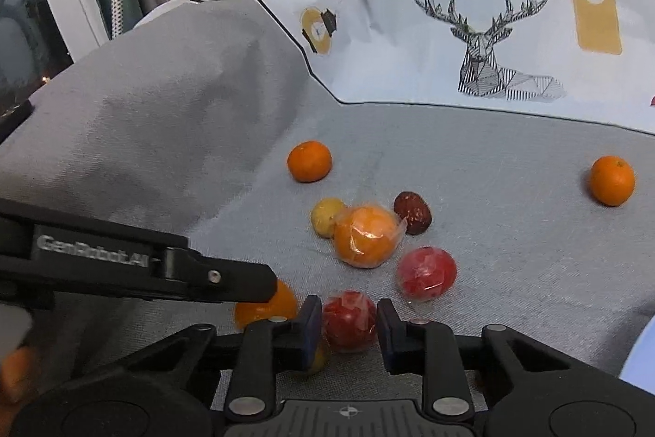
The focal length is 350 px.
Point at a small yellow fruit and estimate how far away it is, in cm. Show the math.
Position in the image: (323, 216)
Opposite edges: (317, 233), (334, 197)
Apparent size = √((334 - 317)² + (233 - 197)²) = 40 px
Physical size ≈ 2.7 cm
Depth = focal length · physical size / apparent size = 350 · 2.7 / 40 = 23.6 cm
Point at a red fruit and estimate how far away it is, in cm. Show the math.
Position in the image: (426, 272)
Opposite edges: (397, 282), (455, 263)
Apparent size = √((455 - 397)² + (282 - 263)²) = 61 px
Physical size ≈ 3.4 cm
Depth = focal length · physical size / apparent size = 350 · 3.4 / 61 = 19.5 cm
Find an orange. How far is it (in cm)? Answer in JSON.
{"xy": [611, 176], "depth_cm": 19.7}
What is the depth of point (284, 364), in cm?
9.2
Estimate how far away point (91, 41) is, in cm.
63.9
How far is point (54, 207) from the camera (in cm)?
16.4
